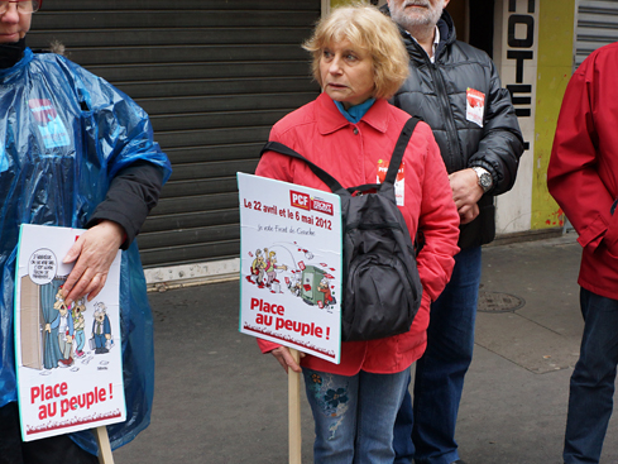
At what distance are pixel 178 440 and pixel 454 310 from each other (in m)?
1.53

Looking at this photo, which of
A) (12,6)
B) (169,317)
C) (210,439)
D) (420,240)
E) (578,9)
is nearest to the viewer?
(12,6)

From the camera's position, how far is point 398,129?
2.73m

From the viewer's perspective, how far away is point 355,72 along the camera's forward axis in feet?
8.62

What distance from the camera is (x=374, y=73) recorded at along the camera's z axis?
2654 millimetres

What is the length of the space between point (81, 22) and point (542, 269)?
4158mm

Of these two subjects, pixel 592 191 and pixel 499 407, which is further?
pixel 499 407

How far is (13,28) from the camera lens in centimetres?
211

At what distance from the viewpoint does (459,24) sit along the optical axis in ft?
27.0

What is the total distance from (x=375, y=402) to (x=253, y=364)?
2.18 metres

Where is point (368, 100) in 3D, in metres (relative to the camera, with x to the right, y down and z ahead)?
(0.19, -0.43, 2.71)

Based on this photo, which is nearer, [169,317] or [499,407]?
[499,407]

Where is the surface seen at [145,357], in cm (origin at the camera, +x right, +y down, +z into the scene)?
(-48, 37, 247)

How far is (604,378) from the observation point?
3185mm

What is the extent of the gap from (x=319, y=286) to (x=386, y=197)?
35 cm

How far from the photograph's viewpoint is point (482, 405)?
4.26 metres

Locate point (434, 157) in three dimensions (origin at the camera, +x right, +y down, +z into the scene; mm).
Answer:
(422, -251, 2784)

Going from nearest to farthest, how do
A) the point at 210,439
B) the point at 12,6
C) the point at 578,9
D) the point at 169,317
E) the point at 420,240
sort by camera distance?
the point at 12,6 → the point at 420,240 → the point at 210,439 → the point at 169,317 → the point at 578,9

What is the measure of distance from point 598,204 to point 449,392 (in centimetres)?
95

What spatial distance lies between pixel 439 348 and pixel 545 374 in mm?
1613

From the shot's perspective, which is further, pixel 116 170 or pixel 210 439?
pixel 210 439

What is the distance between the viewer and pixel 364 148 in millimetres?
2676

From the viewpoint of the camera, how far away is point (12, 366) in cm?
212
